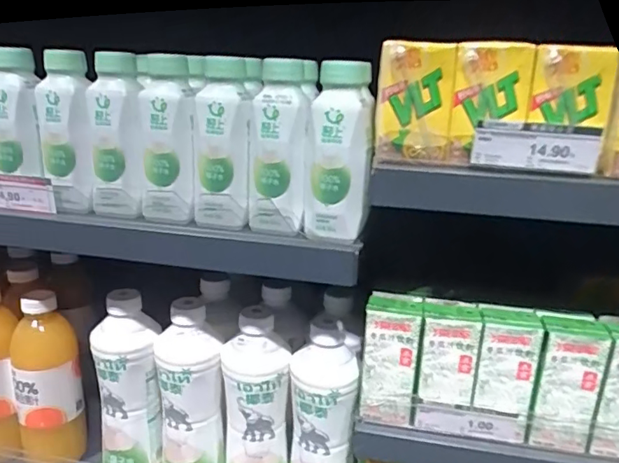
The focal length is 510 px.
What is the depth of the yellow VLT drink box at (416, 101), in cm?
49.0
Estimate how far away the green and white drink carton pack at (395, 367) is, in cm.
55.0
